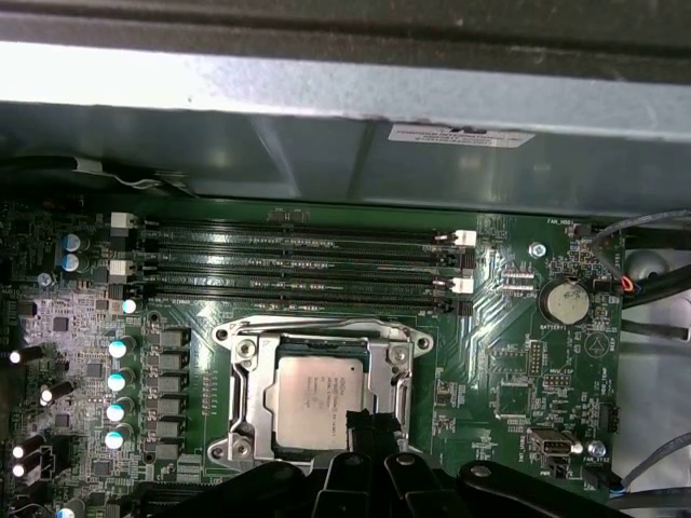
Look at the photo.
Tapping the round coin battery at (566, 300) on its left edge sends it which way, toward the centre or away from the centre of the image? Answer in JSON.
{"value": "away from the centre"}

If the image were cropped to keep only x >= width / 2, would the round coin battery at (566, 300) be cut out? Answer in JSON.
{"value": "no"}

